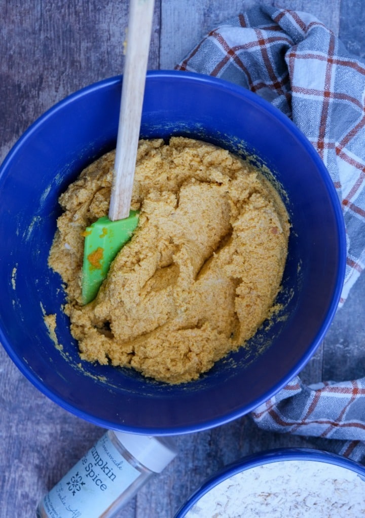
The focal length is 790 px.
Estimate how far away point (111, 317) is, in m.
0.526
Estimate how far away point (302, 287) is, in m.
0.517
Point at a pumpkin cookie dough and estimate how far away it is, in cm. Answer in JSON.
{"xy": [175, 259], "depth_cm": 51.8}
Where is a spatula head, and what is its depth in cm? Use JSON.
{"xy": [103, 250], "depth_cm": 51.8}
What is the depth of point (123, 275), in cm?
51.4
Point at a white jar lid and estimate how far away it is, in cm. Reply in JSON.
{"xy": [148, 449], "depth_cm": 54.4}
